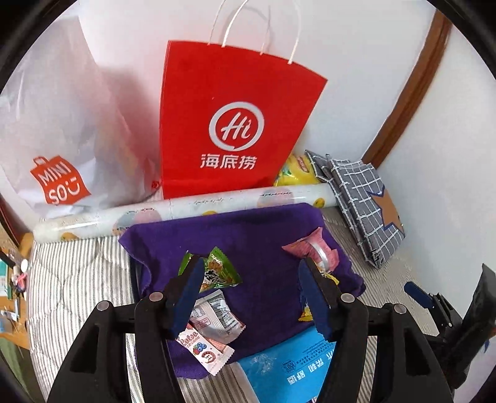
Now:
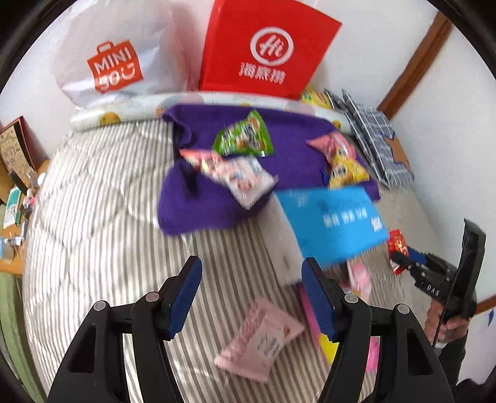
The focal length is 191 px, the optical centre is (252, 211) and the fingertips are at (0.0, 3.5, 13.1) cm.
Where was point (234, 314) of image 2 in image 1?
out of view
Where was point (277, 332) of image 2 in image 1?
out of view
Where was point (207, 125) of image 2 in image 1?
[168, 247]
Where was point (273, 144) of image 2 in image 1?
[241, 274]
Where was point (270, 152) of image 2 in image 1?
[238, 281]
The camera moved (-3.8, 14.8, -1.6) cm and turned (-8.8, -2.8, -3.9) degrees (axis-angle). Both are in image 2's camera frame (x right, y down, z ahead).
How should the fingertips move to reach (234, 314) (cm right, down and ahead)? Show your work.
Same point in image 1: out of view, so can't triangulate
Estimated depth ~ 16.7 cm
Right of the camera ~ -1.7 cm
Down from the camera ~ 10.1 cm
Offset = (right, down, depth) - fingertips = (-1.7, 10.1, 16.7) - (0.0, 3.5, 13.1) = (-1.7, 6.6, 3.6) cm
Between the fingers? no
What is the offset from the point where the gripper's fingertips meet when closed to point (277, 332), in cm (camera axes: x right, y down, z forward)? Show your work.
Same point in image 1: out of view, so can't triangulate
Estimated depth ~ 15.3 cm
Right of the camera ~ 2.4 cm
Down from the camera ~ 11.4 cm
Offset = (right, down, depth) - fingertips = (2.4, 11.4, 15.3) - (0.0, 3.5, 13.1) = (2.4, 7.9, 2.2) cm
Between the fingers? no
